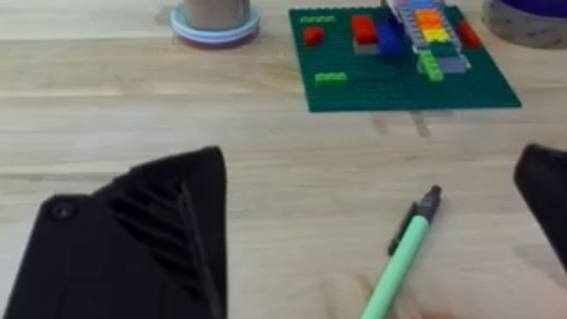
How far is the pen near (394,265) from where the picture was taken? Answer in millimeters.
Its depth is about 374 mm.

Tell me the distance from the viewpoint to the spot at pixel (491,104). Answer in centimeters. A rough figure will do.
The camera is 51 cm from the spot at pixel (491,104).

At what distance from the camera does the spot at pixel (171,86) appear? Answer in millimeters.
Maybe 517 mm.

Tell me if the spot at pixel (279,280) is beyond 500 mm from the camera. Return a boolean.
false

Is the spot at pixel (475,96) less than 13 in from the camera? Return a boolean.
false

